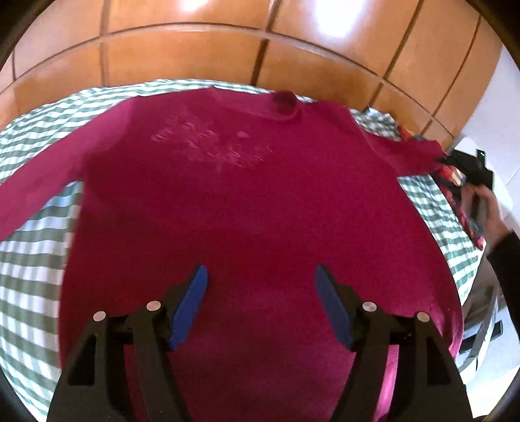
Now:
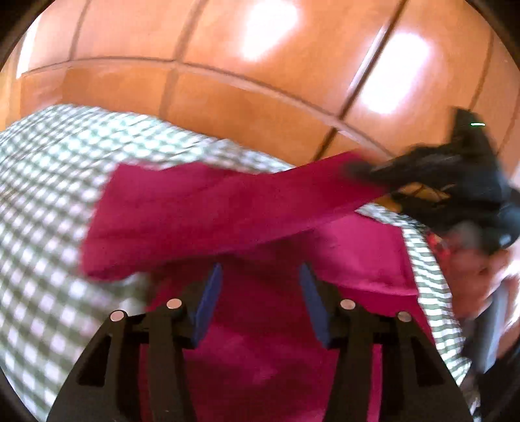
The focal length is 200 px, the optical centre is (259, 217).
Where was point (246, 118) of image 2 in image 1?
[178, 56]
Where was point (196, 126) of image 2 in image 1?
[135, 78]
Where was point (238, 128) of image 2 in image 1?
[173, 67]
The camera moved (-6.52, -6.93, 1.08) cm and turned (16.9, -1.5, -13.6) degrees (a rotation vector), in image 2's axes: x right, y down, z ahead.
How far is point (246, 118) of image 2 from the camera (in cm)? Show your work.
In image 1: (178, 56)
Lens distortion: too large to triangulate
Depth ≈ 39.2 cm
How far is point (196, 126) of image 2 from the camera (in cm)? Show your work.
In image 1: (135, 78)
Lens distortion: too large to triangulate
Depth ≈ 40.4 cm
